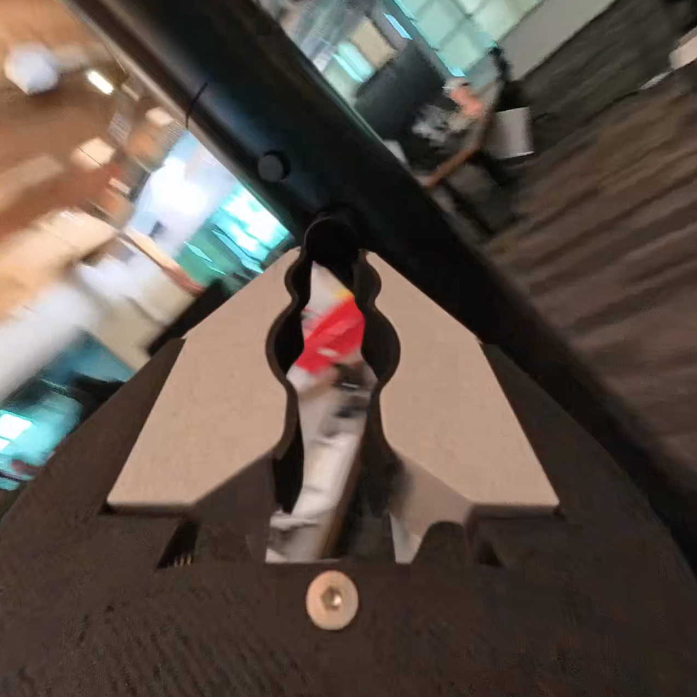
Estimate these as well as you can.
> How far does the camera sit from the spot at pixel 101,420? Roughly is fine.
From where the picture was taken, the spot at pixel 101,420 is about 8 centimetres away.
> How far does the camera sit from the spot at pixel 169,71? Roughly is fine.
From where the picture was taken, the spot at pixel 169,71 is about 13 centimetres away.
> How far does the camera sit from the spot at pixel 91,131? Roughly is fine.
From where the picture was taken, the spot at pixel 91,131 is about 403 centimetres away.
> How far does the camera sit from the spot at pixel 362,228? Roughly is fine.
From where the picture was taken, the spot at pixel 362,228 is about 15 centimetres away.
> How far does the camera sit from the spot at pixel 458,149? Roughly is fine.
From where the picture was taken, the spot at pixel 458,149 is about 327 centimetres away.
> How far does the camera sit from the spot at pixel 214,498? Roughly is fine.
From where the picture was taken, the spot at pixel 214,498 is about 7 centimetres away.
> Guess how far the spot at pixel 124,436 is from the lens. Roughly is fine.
The camera's distance to the spot at pixel 124,436 comes out to 7 centimetres.
